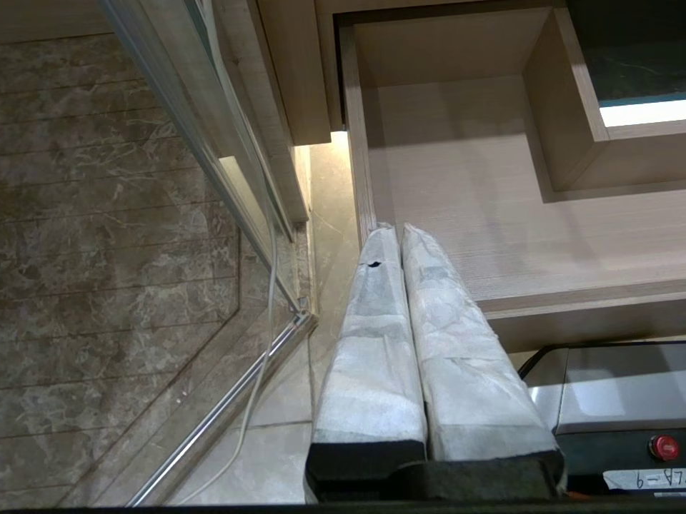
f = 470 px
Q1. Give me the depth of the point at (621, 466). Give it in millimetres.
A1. The camera is 453 mm from the point at (621, 466).

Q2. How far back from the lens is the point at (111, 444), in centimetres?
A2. It's about 68.4 cm away.

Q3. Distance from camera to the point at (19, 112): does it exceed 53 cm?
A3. Yes.

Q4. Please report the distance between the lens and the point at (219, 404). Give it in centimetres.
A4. Somewhere near 69.1 cm.

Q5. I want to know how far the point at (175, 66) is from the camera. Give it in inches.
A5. About 10.7 in from the camera.

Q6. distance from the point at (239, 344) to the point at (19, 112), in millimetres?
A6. It's about 666 mm.

